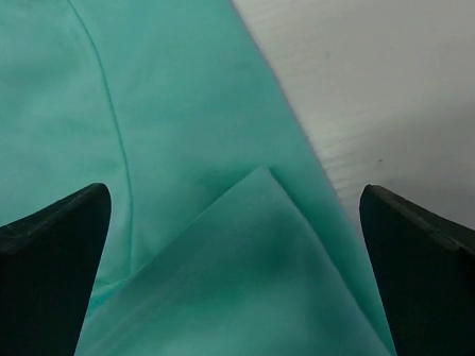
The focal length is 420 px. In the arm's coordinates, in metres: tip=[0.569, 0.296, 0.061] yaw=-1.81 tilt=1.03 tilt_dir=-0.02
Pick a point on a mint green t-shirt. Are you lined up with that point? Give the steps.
Mint green t-shirt: at (248, 285)
Spot straight below the gripper: (257, 187)
Gap right in the image ~ -0.005 m
Gap up in the image ~ -0.042 m
Image right, in the arm's axes = (cos(yaw), sin(yaw)) = (cos(-1.81), sin(-1.81)) = (-0.237, -0.972)
Image up, in the arm's axes = (-sin(yaw), cos(yaw)) = (0.972, -0.237)
Move = gap right * image right + gap up * image up = -0.005 * (-0.237, -0.972) + (-0.042) * (0.972, -0.237) = (-0.040, 0.015) m
New position = tip + move = (0.569, 0.296) + (-0.040, 0.015) = (0.529, 0.311) m
Length of the move = sqrt((-0.040)**2 + 0.015**2) = 0.043 m
Lined up (within 0.02 m)? 0.043 >= 0.02, so no
